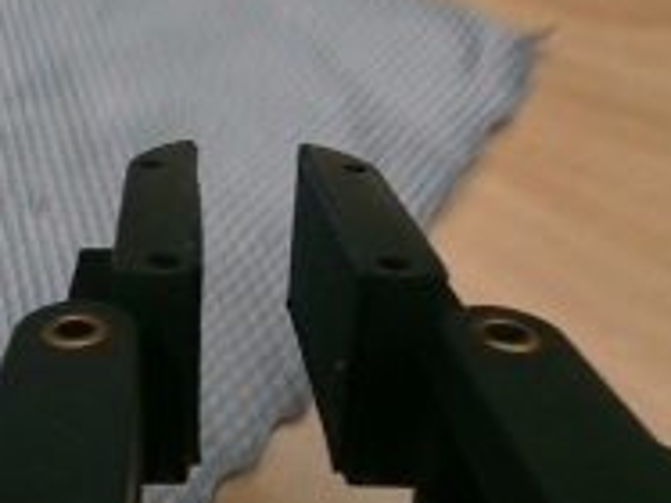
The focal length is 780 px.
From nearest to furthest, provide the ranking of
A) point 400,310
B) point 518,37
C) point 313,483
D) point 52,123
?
point 400,310
point 313,483
point 52,123
point 518,37

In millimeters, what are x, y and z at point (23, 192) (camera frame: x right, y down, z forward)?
(-65, -12, 155)

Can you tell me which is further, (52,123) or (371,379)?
(52,123)

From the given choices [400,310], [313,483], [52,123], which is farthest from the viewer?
[52,123]

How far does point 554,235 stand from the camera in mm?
165

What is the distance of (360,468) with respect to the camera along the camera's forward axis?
84 mm

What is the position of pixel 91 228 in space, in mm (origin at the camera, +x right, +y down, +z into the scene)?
(-49, -4, 153)

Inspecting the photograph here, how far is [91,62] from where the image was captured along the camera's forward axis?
0.18m

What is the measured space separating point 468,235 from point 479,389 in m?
0.10

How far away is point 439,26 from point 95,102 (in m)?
0.09

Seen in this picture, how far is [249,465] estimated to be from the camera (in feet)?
0.44

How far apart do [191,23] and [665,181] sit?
0.363ft

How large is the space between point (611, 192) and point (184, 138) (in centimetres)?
8.9

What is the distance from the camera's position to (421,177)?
16.8cm

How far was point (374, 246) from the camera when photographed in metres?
0.08

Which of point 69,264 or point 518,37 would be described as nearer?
point 69,264

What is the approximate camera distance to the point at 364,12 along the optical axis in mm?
195

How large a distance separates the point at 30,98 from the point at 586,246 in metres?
0.12

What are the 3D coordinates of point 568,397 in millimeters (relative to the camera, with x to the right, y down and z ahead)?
(18, 11, 68)

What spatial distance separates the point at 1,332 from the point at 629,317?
11.6 cm

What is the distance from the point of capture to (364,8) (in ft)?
0.64

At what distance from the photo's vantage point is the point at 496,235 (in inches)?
6.43

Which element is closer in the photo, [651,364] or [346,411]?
[346,411]
